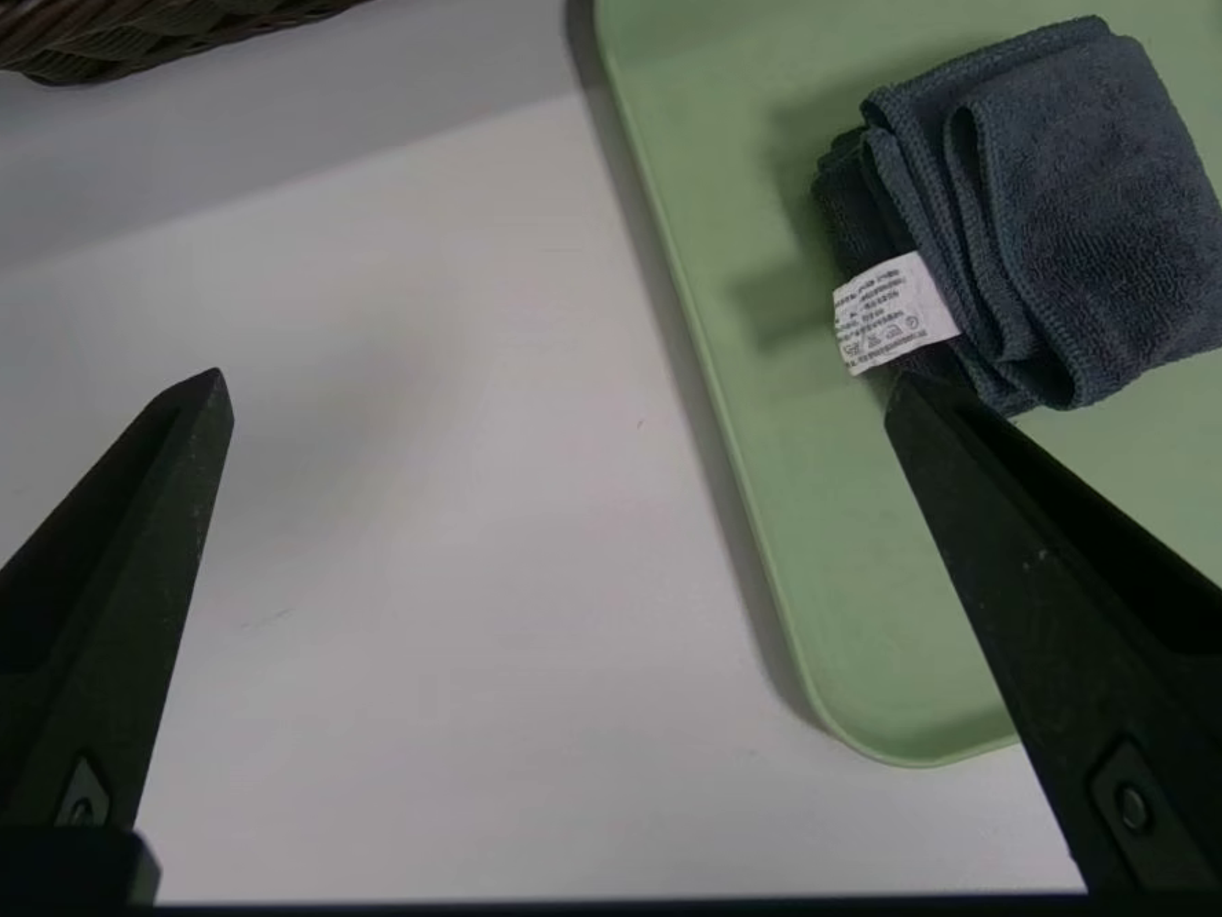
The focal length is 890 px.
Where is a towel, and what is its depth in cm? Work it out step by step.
Location: (1043, 201)
Edge pixels: (955, 60), (1100, 399)
Apparent size = √((1100 - 955)² + (399 - 60)²) = 369 px
True size ≈ 9.7 cm
Distance from the camera = focal length × true size / apparent size = 890 × 9.7 / 369 = 23.4 cm
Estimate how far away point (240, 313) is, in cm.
28.0
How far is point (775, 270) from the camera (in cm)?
27.2
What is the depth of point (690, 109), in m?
0.275
